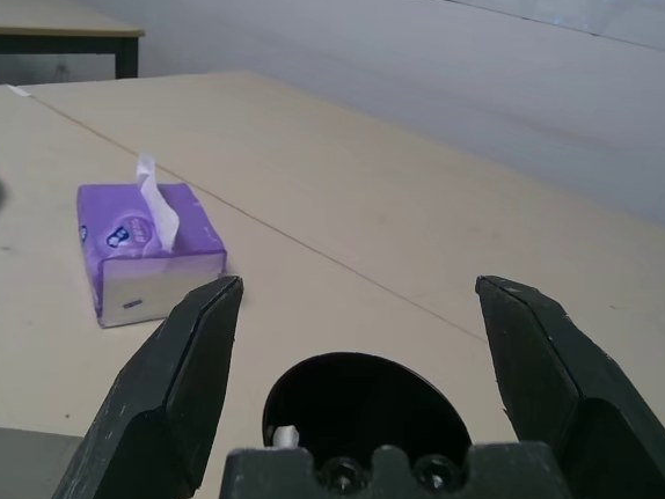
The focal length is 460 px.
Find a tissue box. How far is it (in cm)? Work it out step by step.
Location: (139, 280)
Opposite edges: (85, 258), (217, 235)
Span in the image = √((217 - 85)² + (258 - 235)²) = 134 px
True span ≈ 10.0 cm
Depth = focal length × true span / span in the image = 460 × 10.0 / 134 = 34.3 cm
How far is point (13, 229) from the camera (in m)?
0.423
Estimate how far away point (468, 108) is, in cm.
137.3
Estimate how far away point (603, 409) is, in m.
0.076
